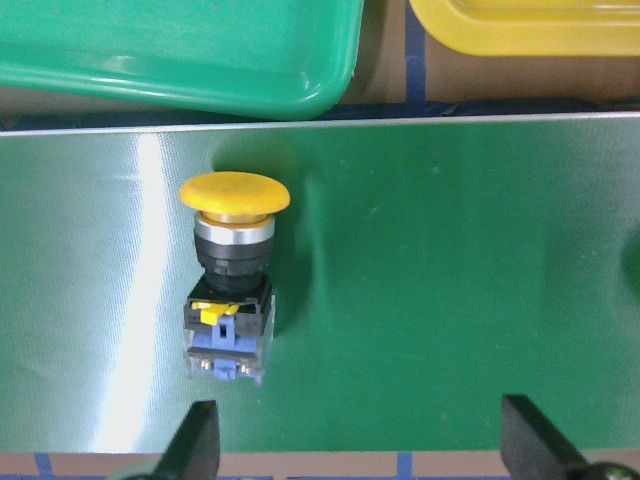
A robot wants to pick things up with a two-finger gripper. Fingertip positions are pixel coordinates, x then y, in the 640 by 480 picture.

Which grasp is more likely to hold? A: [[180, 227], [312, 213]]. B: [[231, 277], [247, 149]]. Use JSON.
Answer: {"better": "A", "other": "finger_hits_object"}

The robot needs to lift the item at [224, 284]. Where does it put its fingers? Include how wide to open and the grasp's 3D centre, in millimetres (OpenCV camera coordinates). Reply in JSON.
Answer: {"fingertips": [[173, 273], [301, 278]], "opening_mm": 52, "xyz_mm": [-34, 14, 187]}

